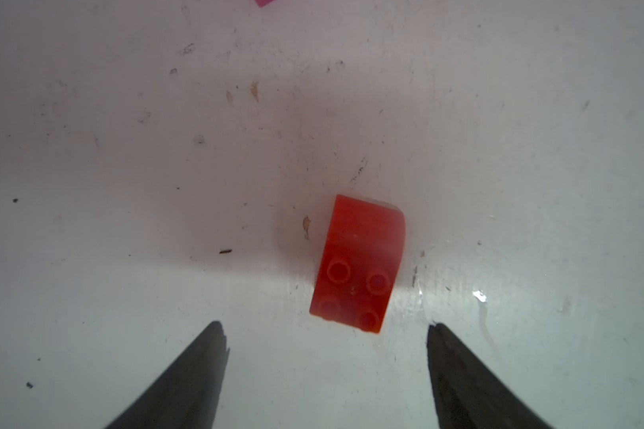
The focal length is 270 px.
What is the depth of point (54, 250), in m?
0.14
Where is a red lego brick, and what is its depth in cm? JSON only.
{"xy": [362, 254], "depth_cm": 10.4}
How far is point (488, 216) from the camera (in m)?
0.12
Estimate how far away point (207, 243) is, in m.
0.13
